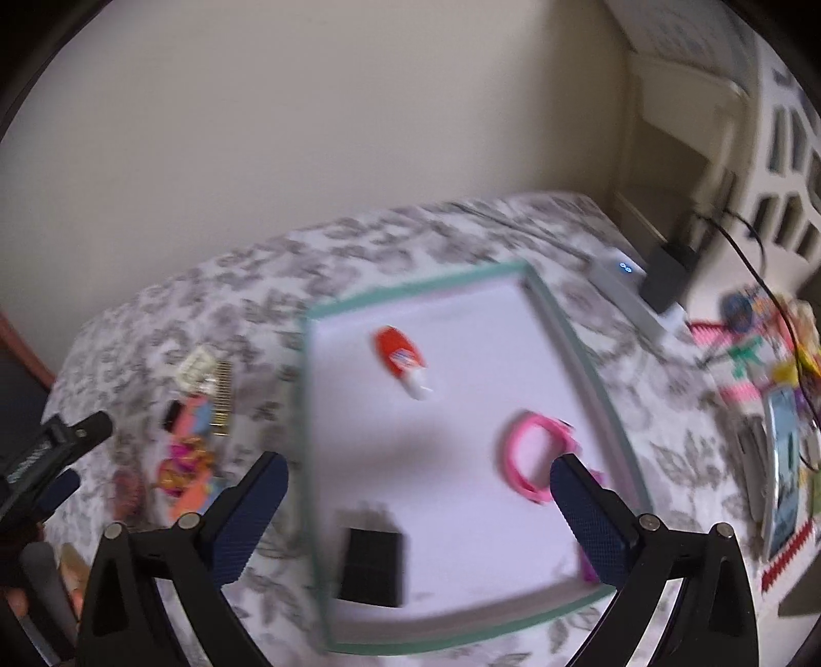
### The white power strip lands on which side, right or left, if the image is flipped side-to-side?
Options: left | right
left

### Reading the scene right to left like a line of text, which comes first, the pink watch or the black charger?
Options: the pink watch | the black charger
the pink watch

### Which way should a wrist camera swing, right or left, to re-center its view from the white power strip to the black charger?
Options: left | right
left

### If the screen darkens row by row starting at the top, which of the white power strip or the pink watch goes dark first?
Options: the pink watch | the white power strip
the white power strip

